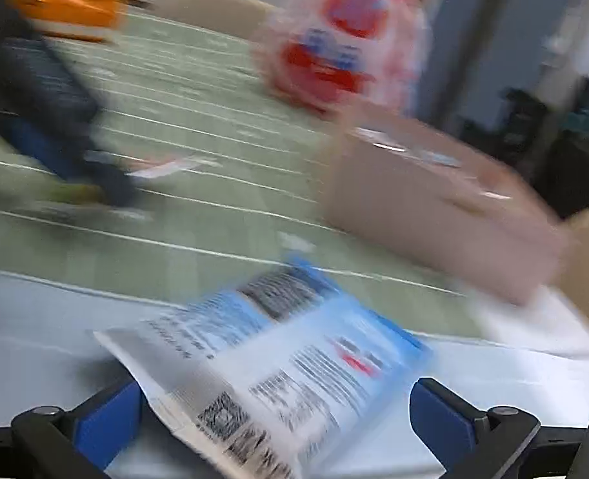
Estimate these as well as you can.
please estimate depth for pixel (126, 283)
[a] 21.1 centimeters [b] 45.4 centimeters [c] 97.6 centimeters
[a]
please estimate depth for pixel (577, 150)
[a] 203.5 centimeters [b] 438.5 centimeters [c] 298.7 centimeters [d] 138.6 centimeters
[a]
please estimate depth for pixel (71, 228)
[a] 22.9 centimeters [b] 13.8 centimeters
[a]
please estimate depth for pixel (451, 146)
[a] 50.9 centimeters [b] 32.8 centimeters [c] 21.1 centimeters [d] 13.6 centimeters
[a]
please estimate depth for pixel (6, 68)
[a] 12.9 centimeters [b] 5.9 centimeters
[a]
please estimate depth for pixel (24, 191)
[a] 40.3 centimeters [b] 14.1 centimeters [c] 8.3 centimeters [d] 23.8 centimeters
[d]
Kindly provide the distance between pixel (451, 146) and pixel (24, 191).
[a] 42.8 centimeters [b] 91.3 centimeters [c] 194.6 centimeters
[a]
